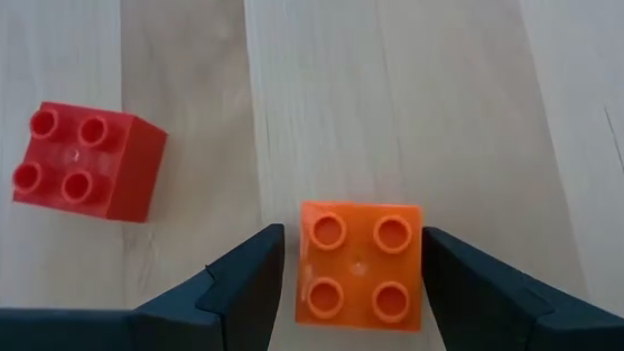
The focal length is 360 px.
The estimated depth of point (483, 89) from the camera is 11 centimetres.
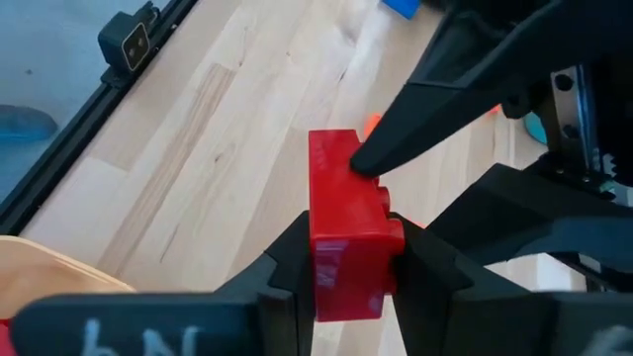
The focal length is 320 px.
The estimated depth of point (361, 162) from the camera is 11 centimetres.
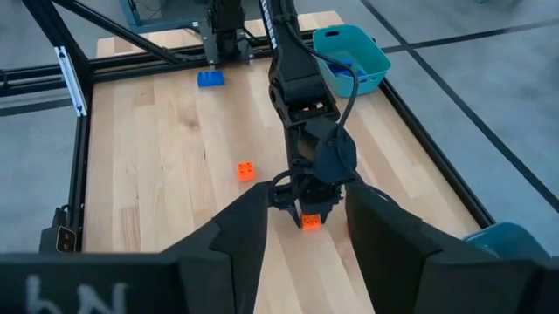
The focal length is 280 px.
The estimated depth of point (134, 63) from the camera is 75 centimetres.
